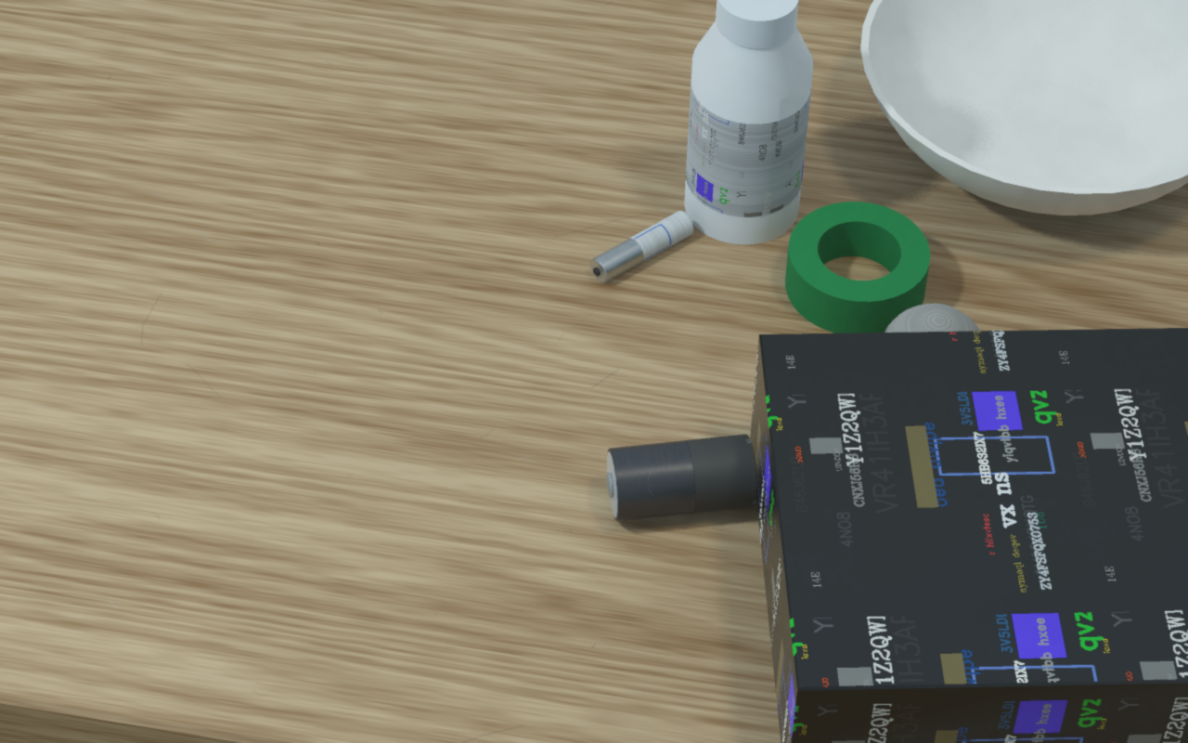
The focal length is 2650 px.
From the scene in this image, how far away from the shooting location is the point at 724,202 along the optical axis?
1.02 m

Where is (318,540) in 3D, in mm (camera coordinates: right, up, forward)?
(-97, -59, 935)

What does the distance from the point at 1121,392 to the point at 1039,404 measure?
0.03 metres

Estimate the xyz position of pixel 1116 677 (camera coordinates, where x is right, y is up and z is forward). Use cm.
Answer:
(16.4, -9.6, 83.1)

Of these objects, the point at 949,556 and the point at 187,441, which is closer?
the point at 949,556

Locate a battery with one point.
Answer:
(681, 477)

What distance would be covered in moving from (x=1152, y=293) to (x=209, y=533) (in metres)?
0.37

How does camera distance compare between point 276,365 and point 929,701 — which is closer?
point 929,701

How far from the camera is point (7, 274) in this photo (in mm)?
1021

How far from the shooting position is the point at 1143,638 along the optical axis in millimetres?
841

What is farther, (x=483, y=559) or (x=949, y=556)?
(x=483, y=559)

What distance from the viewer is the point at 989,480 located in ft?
2.90

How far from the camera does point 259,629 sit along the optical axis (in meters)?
0.91

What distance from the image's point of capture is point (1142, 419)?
90.4 centimetres

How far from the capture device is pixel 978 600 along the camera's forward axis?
0.85 metres

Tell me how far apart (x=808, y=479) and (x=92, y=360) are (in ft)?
0.93

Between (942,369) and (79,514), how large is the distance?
1.013 feet

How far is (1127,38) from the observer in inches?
43.28
